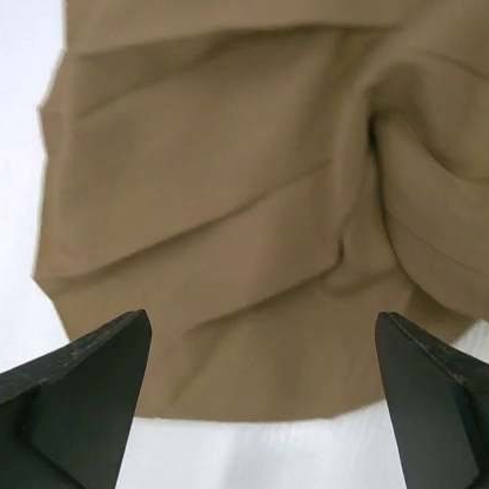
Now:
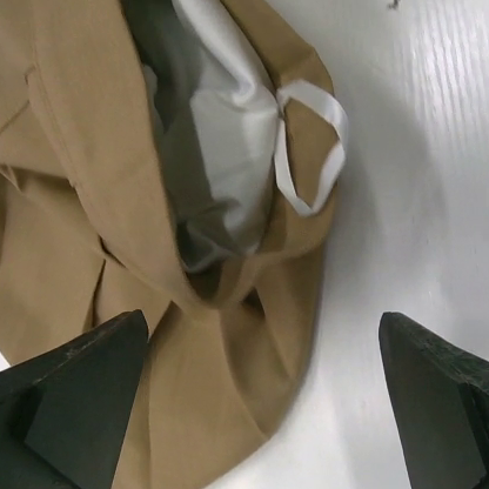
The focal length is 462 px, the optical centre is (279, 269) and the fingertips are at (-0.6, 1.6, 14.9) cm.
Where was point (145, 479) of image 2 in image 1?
[178, 390]
